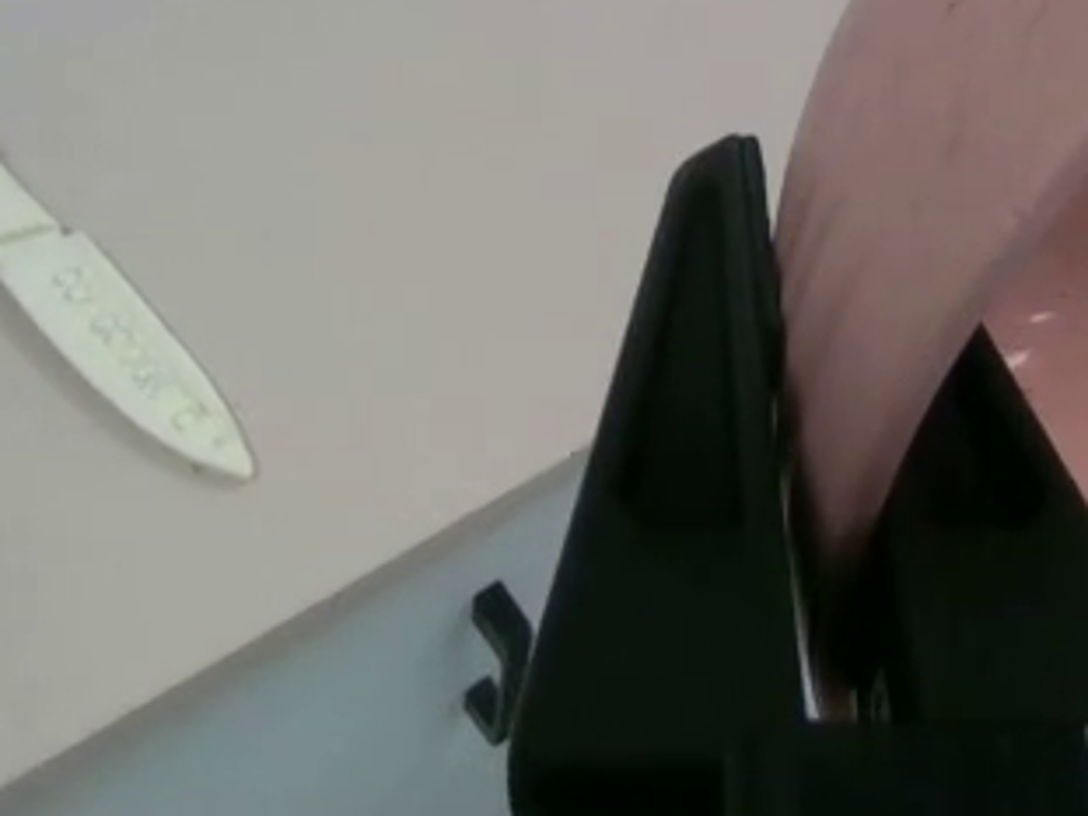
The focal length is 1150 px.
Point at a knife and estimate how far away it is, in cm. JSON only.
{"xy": [61, 278], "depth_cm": 32.1}
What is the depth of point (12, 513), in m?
0.281
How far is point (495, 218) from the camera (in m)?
0.384
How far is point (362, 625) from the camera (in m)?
0.291
